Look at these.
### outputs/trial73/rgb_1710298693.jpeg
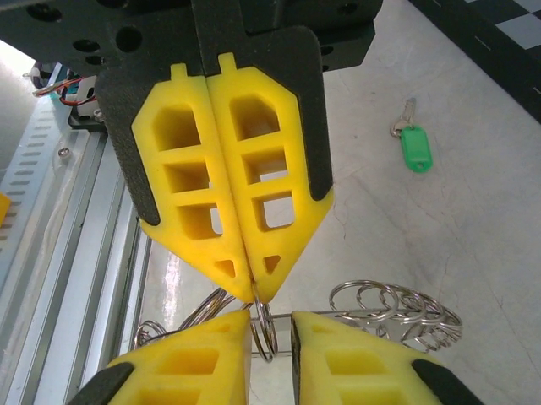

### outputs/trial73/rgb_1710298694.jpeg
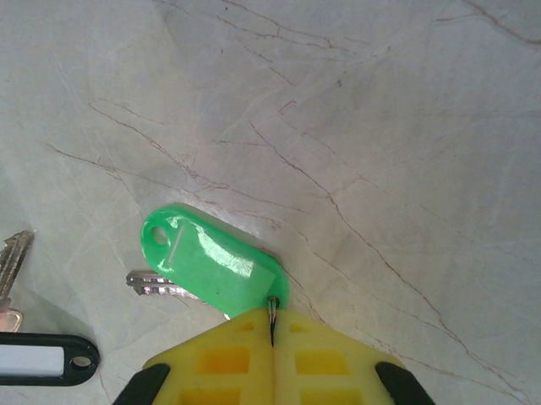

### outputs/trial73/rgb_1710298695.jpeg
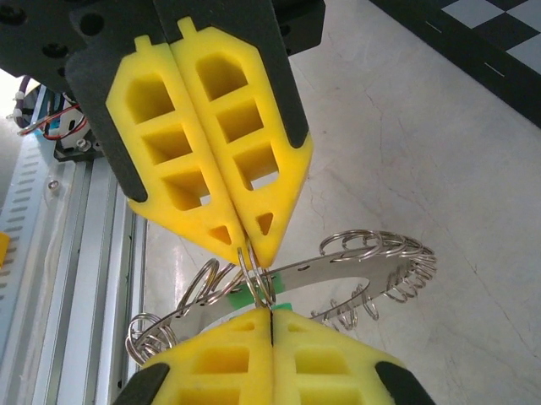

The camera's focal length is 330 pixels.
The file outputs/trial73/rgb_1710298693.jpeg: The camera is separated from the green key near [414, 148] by 289 mm.
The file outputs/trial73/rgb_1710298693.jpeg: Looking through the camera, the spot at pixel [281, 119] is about 77 mm away.
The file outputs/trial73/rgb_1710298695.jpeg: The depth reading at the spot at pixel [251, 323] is 82 mm.
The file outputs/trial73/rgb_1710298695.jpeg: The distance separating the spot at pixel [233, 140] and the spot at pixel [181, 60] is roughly 23 mm.
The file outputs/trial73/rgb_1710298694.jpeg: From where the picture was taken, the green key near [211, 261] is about 97 mm away.
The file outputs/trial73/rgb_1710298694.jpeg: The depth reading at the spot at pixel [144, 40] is 89 mm.
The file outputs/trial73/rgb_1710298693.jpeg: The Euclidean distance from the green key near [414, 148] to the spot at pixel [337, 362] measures 259 mm.
